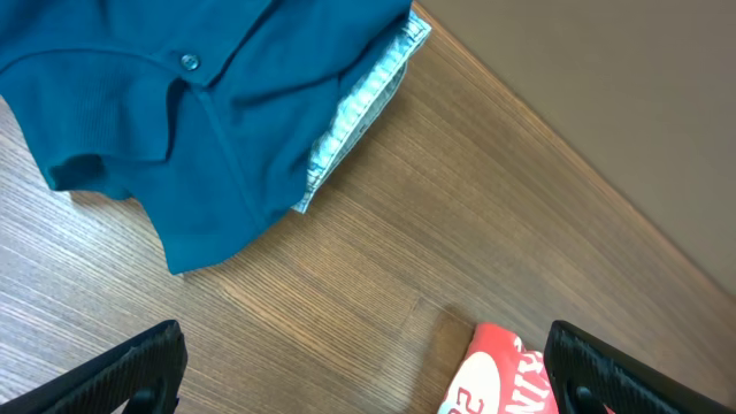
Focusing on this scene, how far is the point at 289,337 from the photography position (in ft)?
1.056

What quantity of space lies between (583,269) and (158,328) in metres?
0.494

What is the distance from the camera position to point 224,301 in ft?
1.010

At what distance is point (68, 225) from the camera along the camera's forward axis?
277 millimetres

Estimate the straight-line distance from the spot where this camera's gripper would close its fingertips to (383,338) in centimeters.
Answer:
27.3

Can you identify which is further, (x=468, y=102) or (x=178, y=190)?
(x=468, y=102)

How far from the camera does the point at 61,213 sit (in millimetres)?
277

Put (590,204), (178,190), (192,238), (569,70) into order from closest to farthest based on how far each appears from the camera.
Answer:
(178,190), (192,238), (569,70), (590,204)

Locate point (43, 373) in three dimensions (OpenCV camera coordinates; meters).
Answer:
(-0.227, 0.115, 0.258)

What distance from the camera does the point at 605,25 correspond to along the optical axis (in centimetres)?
34.1

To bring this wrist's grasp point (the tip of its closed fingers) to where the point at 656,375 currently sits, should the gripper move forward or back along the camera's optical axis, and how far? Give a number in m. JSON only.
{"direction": "back", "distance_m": 0.030}

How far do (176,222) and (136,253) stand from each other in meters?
0.068

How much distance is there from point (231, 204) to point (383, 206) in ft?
0.539

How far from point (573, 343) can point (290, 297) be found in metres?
0.275

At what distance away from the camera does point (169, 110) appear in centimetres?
22.5

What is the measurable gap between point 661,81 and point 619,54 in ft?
0.157

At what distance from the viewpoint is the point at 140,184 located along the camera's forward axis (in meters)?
0.232

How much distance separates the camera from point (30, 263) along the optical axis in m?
0.265

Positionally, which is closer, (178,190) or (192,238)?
(178,190)

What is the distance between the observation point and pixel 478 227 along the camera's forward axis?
0.414 meters

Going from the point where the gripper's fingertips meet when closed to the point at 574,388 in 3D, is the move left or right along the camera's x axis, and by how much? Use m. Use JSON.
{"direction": "right", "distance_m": 0.047}

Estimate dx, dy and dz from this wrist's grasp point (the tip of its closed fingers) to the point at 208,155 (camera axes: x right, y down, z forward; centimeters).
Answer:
(-10.2, -6.7, 14.4)

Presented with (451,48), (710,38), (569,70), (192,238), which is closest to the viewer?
(192,238)

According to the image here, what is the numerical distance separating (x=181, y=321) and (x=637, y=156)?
52.1 cm

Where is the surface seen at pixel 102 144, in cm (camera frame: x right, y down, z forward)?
(-14.5, -3.5, 20.2)

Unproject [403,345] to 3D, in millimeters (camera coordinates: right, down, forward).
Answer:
(33, 132, 359)
